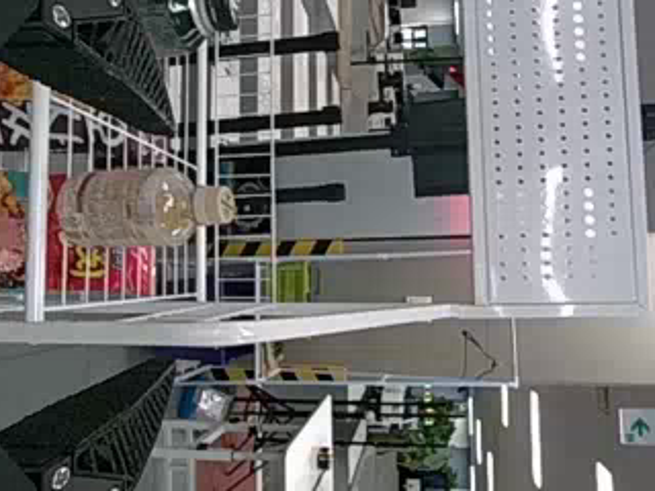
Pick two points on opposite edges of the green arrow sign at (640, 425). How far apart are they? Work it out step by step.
True size: about 21.6 cm
Opposite edges: (640, 408), (640, 444)
Apparent size = 444 - 408 = 36 px
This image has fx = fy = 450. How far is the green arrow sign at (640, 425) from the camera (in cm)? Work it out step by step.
Depth = focal length * true size / apparent size = 450 * 21.6 / 36 = 270.0 cm
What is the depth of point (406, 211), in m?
2.233
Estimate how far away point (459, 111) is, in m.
1.522
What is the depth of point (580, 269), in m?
0.501
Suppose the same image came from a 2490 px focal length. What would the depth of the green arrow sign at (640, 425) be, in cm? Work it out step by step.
Depth = focal length * true size / apparent size = 2490 * 21.6 / 36 = 1494.0 cm
